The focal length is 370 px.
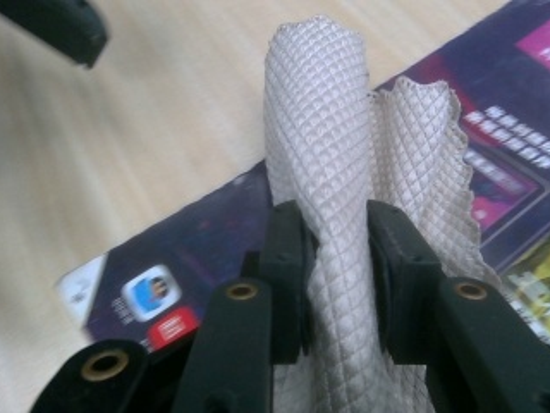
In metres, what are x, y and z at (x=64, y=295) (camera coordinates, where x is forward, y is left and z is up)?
(0.109, 0.059, -0.025)

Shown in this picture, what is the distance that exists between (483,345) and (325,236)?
1.38 inches

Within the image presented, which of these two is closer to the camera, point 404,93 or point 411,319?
point 411,319

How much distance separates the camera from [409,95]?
0.322 feet

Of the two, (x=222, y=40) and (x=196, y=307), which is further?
(x=222, y=40)

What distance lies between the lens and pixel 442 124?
10.0 centimetres

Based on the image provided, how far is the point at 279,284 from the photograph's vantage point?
71 millimetres

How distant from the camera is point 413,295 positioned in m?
0.07

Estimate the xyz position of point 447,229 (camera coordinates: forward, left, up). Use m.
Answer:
(0.096, -0.046, -0.006)

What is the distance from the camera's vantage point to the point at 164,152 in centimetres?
14.1

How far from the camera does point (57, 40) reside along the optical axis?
0.13 meters

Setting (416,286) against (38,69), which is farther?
(38,69)

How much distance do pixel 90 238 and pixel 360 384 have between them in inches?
4.01

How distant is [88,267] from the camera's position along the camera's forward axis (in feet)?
0.37

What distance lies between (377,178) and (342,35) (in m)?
0.04

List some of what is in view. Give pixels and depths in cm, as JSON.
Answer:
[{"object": "bunched white waffle-weave cloth", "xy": [330, 172], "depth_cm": 8.2}]

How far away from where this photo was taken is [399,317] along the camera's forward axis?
0.07 metres
